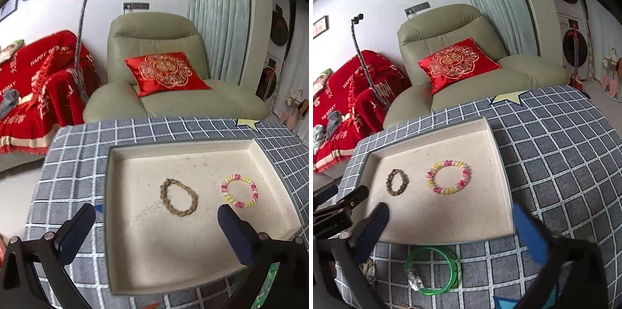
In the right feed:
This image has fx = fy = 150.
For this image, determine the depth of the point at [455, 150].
28cm
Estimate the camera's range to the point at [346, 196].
12cm
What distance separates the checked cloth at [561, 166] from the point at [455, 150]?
19cm
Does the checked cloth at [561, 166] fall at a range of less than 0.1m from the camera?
nope
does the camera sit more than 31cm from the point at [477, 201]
nope
